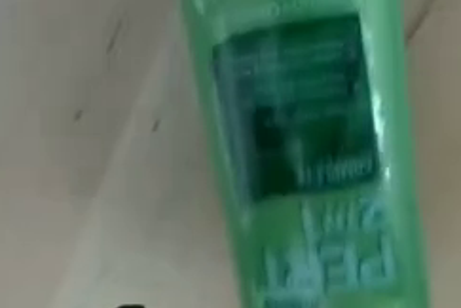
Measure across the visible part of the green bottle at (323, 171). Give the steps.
Physical size: about 3.5 cm
Opposite edges: (219, 182), (411, 163)
Size in the image = sqrt((411 - 219)^2 + (182 - 163)^2) = 193 px
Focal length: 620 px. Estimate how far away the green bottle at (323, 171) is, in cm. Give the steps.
Distance = focal length * physical size / size in the image = 620 * 3.5 / 193 = 11.2 cm
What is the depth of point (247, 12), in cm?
10.0
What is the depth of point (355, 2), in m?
0.101
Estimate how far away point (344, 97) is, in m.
0.104
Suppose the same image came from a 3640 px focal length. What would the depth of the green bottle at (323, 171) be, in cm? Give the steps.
Distance = focal length * physical size / size in the image = 3640 * 3.5 / 193 = 66.0 cm
